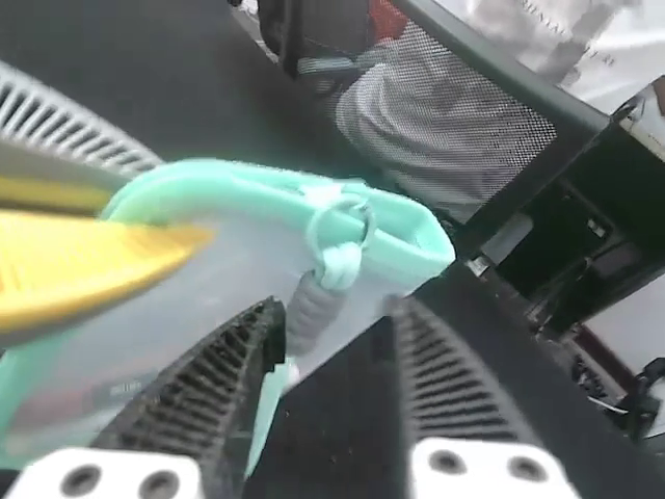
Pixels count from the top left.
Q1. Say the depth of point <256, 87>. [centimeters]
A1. Looks like 57.6 cm.

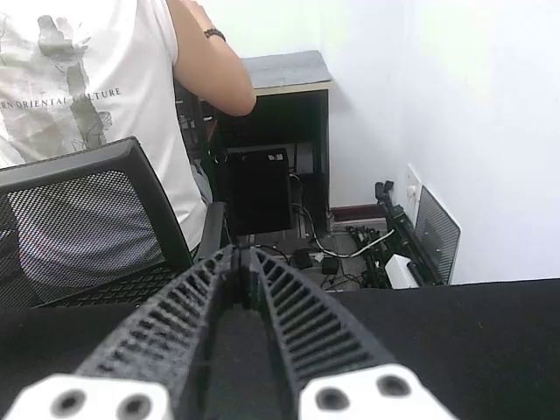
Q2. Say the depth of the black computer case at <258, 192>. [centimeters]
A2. Looks like 138.2 cm.

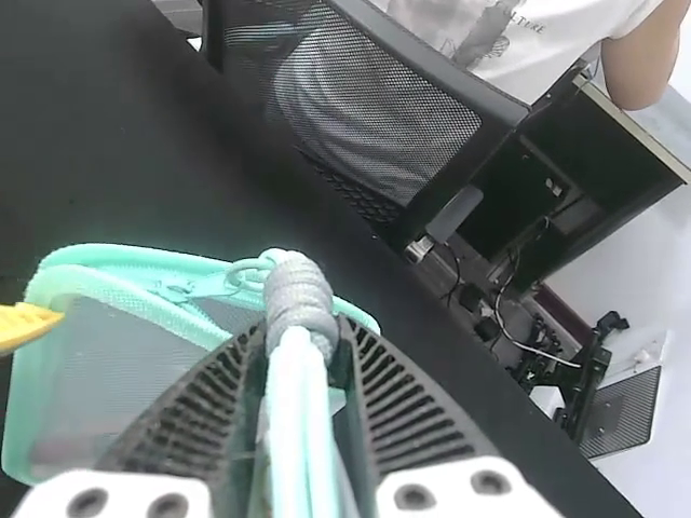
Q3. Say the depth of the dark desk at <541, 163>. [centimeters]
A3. Looks like 124.4 cm.

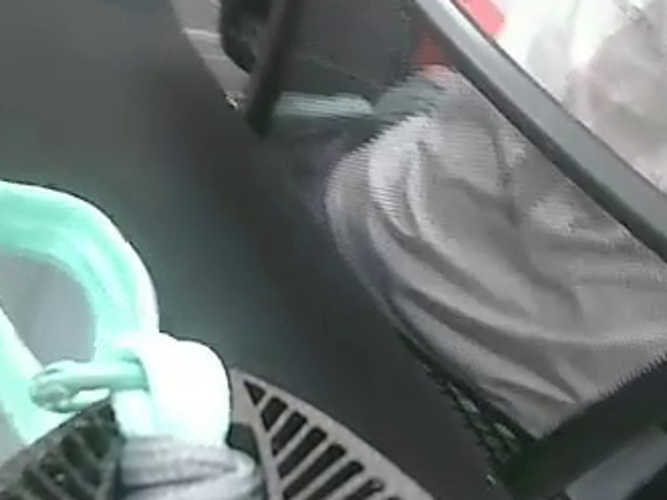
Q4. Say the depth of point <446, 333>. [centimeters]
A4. Looks like 71.8 cm.

